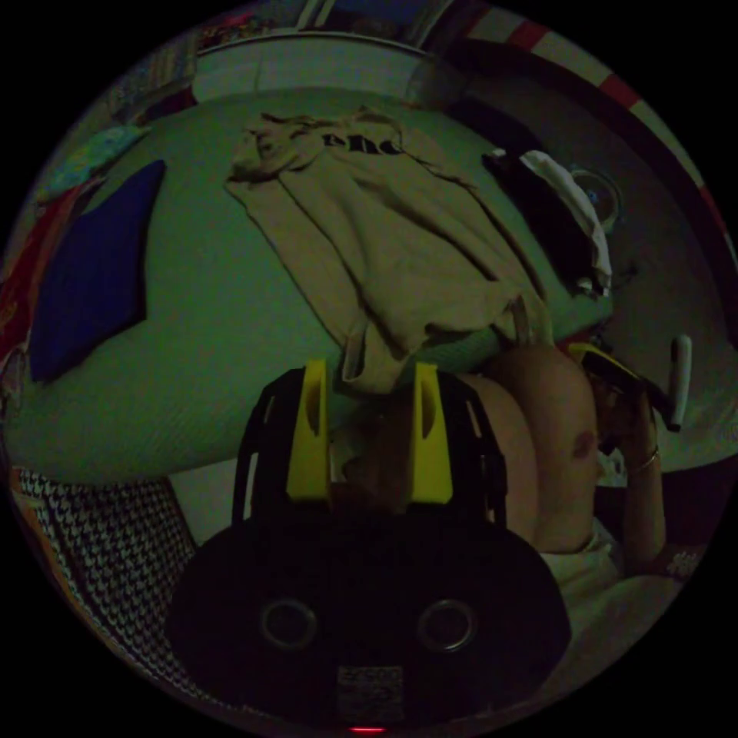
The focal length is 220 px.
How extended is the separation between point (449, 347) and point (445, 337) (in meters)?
0.013

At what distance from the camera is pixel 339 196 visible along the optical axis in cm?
25.4

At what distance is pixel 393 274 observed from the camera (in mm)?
248

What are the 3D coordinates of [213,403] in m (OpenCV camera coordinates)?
(-0.162, 0.028, 0.186)

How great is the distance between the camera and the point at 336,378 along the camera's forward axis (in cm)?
21.5

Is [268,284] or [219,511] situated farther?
[219,511]

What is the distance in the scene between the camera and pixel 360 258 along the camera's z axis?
24.7cm

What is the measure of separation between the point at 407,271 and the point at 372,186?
0.567 ft

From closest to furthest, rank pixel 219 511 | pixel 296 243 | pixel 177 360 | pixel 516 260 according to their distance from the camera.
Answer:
pixel 177 360
pixel 296 243
pixel 516 260
pixel 219 511

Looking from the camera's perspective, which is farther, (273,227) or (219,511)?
(219,511)

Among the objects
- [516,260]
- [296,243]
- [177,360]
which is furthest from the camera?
[516,260]

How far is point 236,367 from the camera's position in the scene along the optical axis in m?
0.192

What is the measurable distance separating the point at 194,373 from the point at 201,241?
0.532 ft

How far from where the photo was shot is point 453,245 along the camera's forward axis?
29.3cm

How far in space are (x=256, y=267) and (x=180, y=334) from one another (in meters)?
0.113

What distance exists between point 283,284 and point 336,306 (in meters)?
0.065

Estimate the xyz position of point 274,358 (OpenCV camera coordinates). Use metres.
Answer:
(-0.097, -0.018, 0.202)

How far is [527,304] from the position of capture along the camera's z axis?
301 millimetres

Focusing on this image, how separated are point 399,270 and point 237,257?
0.648ft

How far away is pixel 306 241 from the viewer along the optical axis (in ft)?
0.757

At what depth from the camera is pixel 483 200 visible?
0.340 meters

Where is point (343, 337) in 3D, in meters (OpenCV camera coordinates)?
(-0.030, -0.040, 0.222)

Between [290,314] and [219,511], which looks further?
[219,511]
